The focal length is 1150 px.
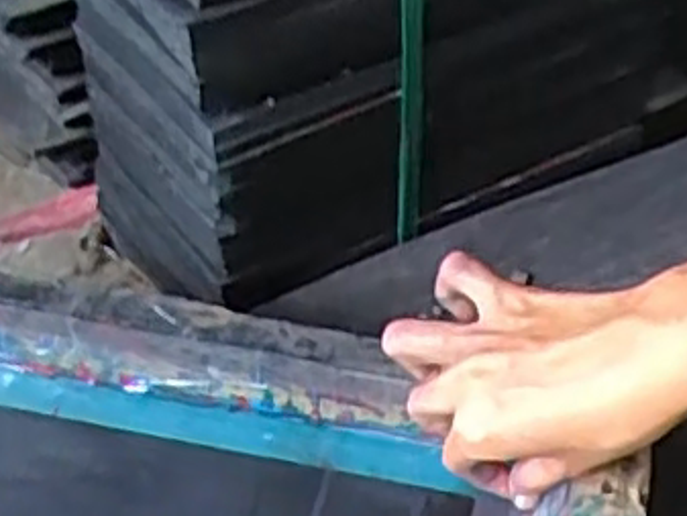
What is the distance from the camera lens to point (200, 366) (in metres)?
0.508

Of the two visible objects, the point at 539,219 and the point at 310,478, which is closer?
the point at 310,478

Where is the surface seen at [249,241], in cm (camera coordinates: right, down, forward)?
(-4.5, -0.7, 56.2)

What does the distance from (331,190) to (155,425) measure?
14.4 cm

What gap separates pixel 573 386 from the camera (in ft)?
1.322

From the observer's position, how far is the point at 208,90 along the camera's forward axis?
516mm

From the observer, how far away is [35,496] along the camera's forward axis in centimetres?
47.9

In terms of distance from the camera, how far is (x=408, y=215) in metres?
0.613

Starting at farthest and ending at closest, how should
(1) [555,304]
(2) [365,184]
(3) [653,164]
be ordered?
1. (3) [653,164]
2. (2) [365,184]
3. (1) [555,304]

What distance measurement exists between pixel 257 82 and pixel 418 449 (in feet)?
0.590

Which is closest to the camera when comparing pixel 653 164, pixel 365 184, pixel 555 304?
pixel 555 304

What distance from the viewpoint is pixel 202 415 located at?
0.516 meters

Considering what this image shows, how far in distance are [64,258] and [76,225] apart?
0.101 ft

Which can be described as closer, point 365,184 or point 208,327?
point 208,327

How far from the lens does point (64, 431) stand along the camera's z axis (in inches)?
20.01

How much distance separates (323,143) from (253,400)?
12.9cm

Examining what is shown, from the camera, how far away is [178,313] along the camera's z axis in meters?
0.507

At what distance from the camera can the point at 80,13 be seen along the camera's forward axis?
0.621m

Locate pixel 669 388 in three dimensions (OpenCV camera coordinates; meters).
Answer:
(0.112, 0.045, 0.390)

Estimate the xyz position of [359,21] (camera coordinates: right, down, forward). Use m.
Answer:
(0.008, -0.105, 0.531)

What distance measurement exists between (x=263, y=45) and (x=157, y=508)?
0.205 meters

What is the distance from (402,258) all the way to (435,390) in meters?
0.138
